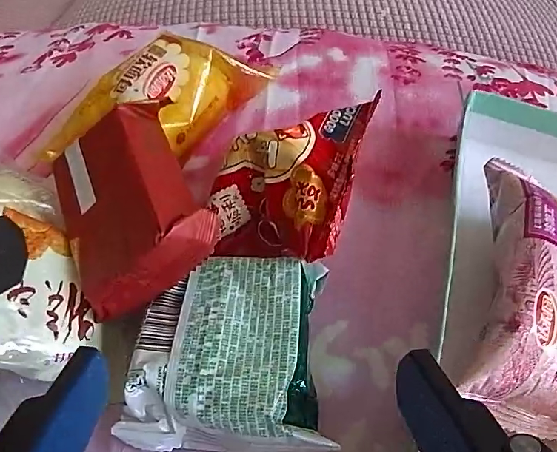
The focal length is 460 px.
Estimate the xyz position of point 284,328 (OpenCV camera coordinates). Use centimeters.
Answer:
(0.2, 3.1, 13.5)

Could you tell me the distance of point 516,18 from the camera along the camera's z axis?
1.055 feet

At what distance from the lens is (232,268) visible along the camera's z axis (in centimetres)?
15.2

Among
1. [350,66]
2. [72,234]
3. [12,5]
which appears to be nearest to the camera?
[72,234]

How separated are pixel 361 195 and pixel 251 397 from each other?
112 millimetres

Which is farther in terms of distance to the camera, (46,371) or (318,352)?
(318,352)

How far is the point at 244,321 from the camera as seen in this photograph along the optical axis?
0.138 meters

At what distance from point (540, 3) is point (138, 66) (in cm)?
36.2

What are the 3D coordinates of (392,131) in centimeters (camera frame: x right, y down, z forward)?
(6.0, -4.9, 22.9)

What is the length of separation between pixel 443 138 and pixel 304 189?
0.122 meters

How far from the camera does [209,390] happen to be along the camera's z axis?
0.122 m

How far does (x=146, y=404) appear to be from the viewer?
128mm

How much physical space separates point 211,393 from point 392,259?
0.311ft

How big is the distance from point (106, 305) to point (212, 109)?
0.111 m

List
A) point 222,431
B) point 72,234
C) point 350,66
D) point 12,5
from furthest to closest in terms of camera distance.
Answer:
1. point 12,5
2. point 350,66
3. point 72,234
4. point 222,431

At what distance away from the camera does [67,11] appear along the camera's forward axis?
1.314ft

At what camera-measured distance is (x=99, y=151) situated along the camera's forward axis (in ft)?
0.482

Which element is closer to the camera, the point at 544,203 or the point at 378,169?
the point at 544,203

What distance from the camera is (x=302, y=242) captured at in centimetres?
13.8

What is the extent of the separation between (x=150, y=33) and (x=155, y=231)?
227mm

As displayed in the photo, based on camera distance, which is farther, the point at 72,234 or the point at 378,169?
the point at 378,169

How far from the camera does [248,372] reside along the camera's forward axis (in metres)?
0.125

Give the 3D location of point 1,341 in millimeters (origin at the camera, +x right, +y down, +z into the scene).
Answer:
(-85, 36, 118)
